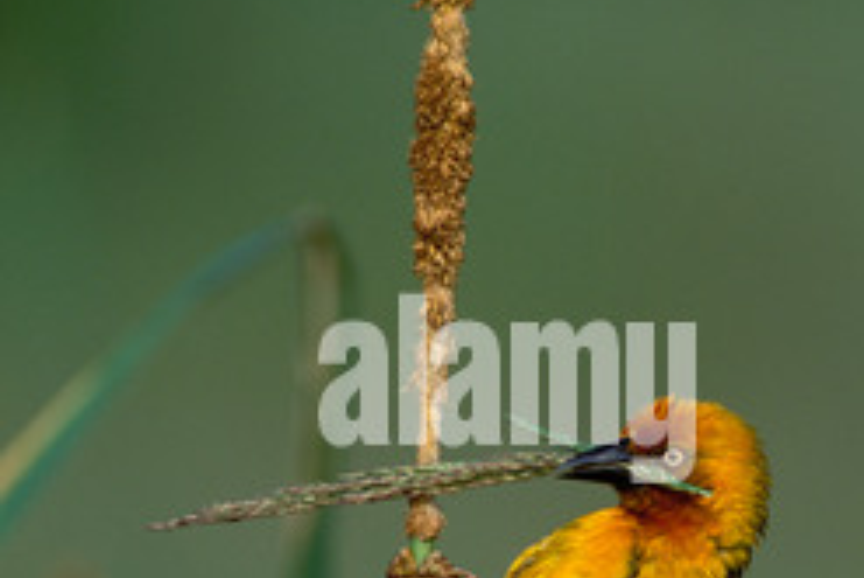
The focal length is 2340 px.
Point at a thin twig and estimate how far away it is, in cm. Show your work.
Position in the image: (376, 488)
Endpoints: (152, 523), (568, 453)
Apparent span = √((568 − 152)² + (523 − 453)²) = 422 px
True span ≈ 10.9 cm
Depth = focal length × true span / apparent span = 2340 × 10.9 / 422 = 60.4 cm
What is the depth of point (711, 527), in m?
0.809
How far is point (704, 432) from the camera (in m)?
0.787
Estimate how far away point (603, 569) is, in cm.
79.7
